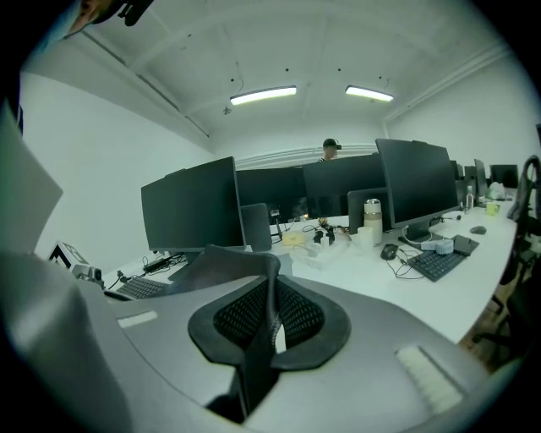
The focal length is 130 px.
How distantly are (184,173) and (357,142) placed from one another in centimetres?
402.4

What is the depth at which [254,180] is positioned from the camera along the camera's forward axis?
78.3 cm

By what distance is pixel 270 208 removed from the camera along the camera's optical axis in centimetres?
82.9

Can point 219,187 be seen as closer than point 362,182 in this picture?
Yes

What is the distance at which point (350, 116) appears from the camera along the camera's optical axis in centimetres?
274.2

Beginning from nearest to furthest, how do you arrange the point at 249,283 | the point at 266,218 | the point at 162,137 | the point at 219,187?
the point at 249,283, the point at 219,187, the point at 266,218, the point at 162,137

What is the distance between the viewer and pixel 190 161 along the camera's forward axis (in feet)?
8.042

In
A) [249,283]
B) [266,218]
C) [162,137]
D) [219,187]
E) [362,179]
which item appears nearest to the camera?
[249,283]

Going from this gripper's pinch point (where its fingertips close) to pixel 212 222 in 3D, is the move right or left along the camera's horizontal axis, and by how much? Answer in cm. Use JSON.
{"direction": "left", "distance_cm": 20.0}

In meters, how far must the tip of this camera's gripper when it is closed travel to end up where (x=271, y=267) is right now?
0.009

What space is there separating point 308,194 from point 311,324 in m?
0.816

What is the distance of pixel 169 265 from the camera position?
1.829 feet

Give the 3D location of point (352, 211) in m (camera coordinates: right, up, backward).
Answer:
(0.389, 0.009, -0.557)

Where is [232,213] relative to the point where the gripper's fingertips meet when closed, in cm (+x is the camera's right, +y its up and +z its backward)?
(-12.5, 5.4, -30.5)

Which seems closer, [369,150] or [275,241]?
[275,241]

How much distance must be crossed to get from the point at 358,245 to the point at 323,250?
0.154 m

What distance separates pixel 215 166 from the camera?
0.404 metres

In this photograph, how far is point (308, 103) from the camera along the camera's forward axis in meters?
2.562

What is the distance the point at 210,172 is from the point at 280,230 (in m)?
0.559

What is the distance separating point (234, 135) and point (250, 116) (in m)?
0.709

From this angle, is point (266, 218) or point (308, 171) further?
point (308, 171)

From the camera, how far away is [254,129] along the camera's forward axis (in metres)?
3.139

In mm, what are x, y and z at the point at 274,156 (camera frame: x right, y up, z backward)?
(66, 1476, -3091)

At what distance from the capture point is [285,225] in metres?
1.104

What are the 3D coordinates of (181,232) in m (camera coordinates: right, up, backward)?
(-0.362, -0.074, -0.445)

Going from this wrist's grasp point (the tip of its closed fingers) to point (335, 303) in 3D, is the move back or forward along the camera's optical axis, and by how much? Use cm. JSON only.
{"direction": "back", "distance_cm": 4.5}

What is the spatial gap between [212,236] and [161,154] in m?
2.356
